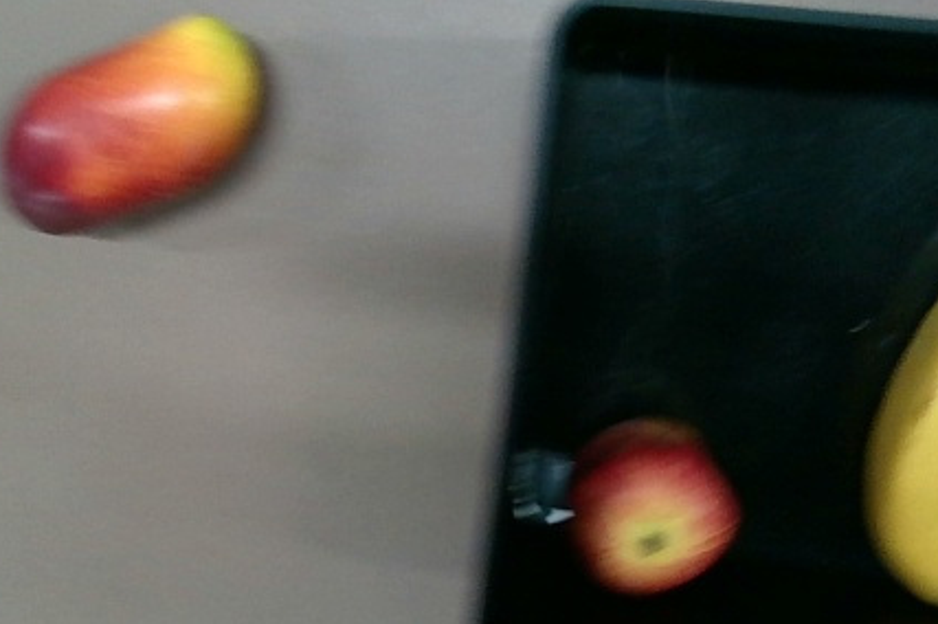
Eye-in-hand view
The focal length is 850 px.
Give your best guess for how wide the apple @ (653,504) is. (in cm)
6.5 cm.
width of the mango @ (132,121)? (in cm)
6.2 cm.
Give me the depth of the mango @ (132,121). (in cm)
32.7 cm.
